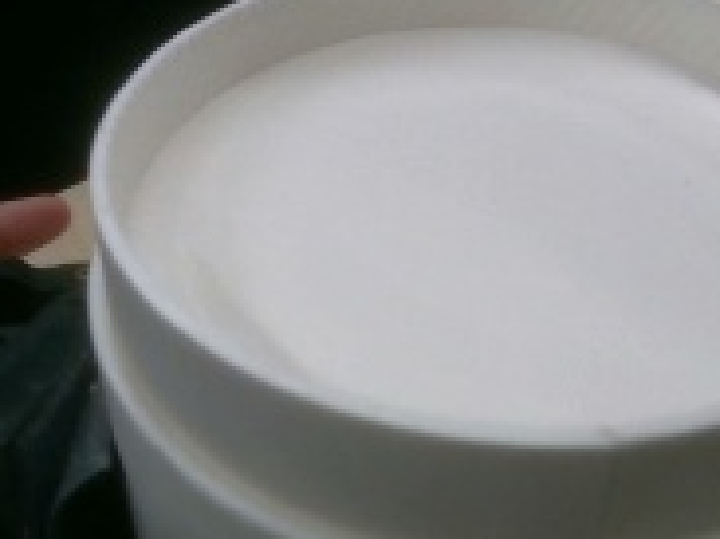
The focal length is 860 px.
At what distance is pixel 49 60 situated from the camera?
0.71m

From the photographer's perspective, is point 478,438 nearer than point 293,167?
Yes

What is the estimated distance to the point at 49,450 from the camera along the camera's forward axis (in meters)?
0.07

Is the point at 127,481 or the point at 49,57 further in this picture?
the point at 49,57

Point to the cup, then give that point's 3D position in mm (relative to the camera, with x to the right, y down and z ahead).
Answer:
(497,383), at (10, 8, 60)

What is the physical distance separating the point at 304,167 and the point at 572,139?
25 millimetres

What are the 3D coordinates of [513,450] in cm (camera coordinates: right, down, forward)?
(0.9, 1.0, 4.7)

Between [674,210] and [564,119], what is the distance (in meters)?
0.01

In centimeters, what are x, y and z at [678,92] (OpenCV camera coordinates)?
(3.2, -1.8, 8.4)

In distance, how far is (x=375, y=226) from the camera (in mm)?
72

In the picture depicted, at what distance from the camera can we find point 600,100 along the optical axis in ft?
0.27

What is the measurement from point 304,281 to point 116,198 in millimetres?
17

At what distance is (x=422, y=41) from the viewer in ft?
0.30

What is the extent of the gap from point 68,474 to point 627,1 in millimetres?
71

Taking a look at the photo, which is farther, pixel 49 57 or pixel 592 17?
pixel 49 57

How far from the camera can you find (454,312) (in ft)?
0.21

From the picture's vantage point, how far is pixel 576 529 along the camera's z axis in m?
0.05

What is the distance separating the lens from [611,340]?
0.208 feet
